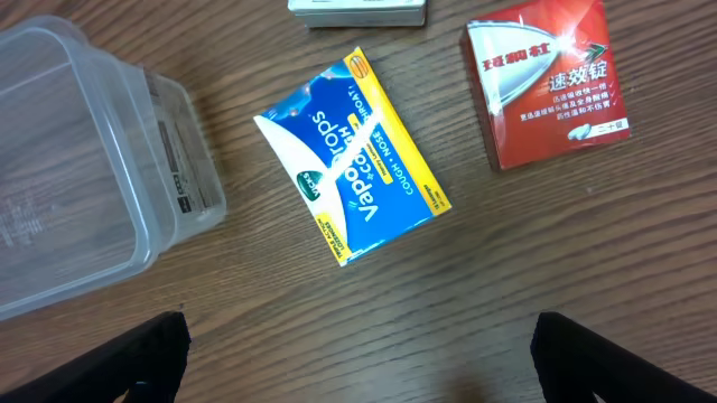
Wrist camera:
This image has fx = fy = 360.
Across and up/down, how far is the container near (123, 122) from where the TCP is pointing in inches? Format: JSON Positive means right and down. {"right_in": -4.7, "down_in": -1.2}
How far forward of the tool tip is the container near (123, 122), along the tool axis in inches? Format: JSON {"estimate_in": 4.4}
